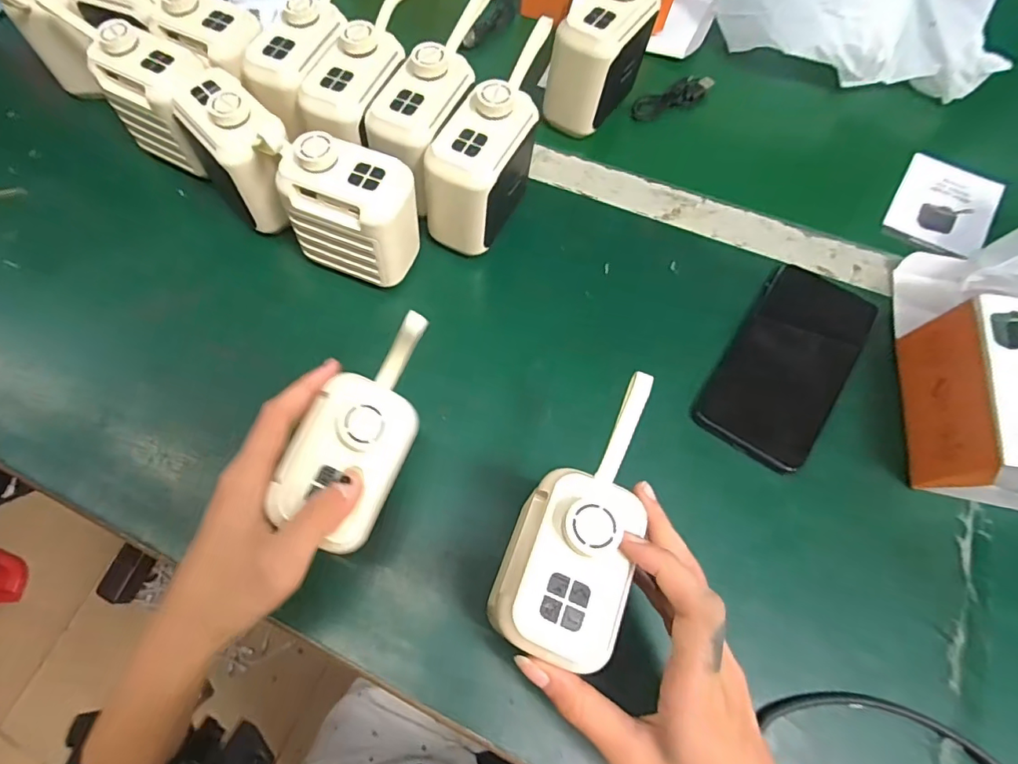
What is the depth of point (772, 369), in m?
0.35
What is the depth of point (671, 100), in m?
0.46
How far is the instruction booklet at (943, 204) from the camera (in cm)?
41.7
